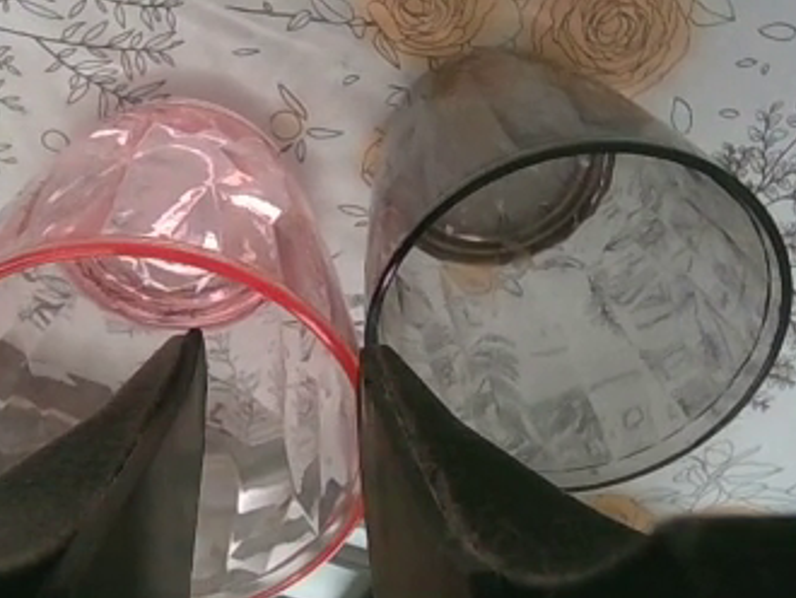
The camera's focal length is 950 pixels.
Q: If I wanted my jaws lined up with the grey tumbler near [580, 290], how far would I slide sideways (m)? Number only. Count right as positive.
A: +0.071
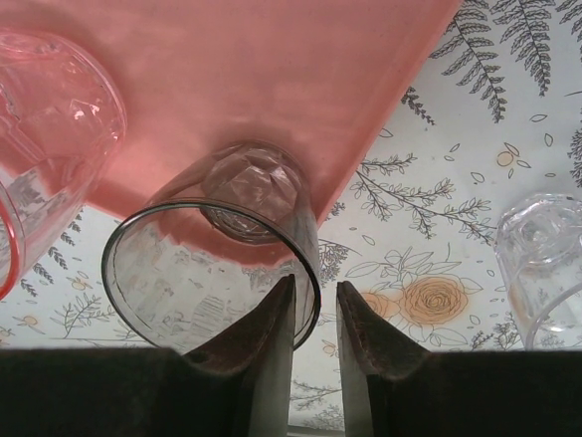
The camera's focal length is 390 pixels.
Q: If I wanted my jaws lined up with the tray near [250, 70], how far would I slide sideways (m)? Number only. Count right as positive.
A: -0.028
